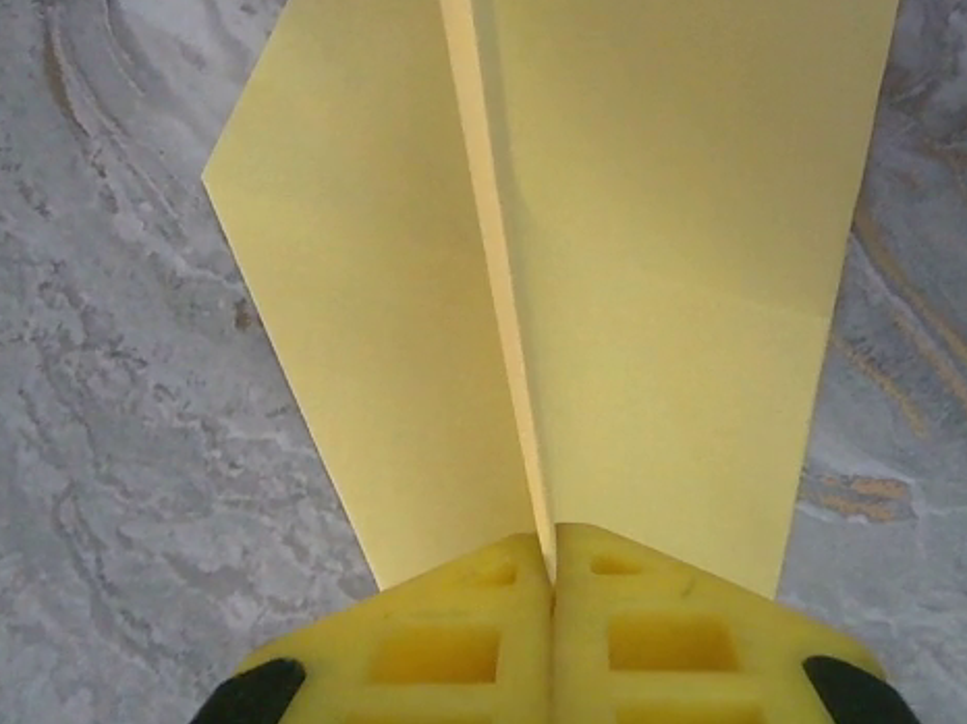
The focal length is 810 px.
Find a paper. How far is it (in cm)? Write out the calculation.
Pixel: (538, 160)
Edge pixels: (245, 94), (850, 219)
Apparent span = √((850 - 245)² + (219 - 94)²) = 618 px
Physical span ≈ 9.7 cm
Distance = focal length × physical span / apparent span = 810 × 9.7 / 618 = 12.7 cm
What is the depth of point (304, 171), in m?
0.126
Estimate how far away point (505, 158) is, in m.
0.122
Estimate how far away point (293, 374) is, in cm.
11.7
